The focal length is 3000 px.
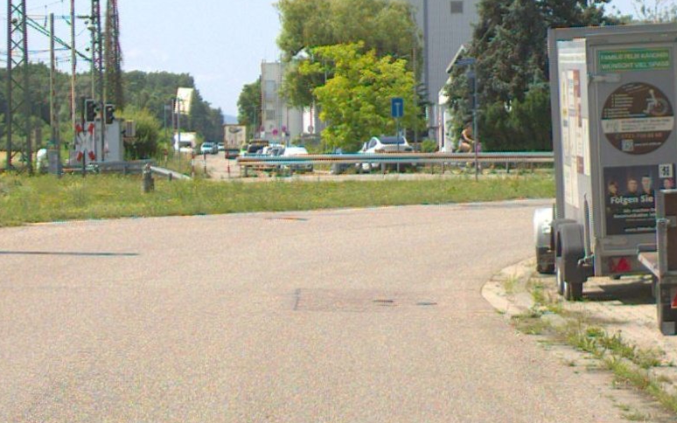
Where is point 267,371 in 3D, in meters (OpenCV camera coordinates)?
(-0.45, 1.00, 18.86)

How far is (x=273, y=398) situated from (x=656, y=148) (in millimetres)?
9958

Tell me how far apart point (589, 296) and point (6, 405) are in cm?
1148

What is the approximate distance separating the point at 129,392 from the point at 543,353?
13.9 feet

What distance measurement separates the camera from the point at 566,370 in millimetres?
19097

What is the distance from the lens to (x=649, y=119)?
1042 inches

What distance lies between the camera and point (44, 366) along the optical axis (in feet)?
62.9

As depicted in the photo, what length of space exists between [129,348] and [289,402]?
4.21 meters

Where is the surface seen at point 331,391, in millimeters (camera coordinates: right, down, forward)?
(-45, 1044, 17502)

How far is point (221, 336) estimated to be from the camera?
73.3 feet

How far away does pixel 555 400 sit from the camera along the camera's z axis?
17.3 metres

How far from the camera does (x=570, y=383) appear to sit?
719 inches

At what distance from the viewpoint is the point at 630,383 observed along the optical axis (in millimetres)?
18473

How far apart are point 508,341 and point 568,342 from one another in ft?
1.43

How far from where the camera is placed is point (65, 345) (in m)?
21.1

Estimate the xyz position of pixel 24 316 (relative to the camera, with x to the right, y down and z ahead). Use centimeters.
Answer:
(-255, 85, 2432)

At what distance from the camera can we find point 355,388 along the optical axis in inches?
705
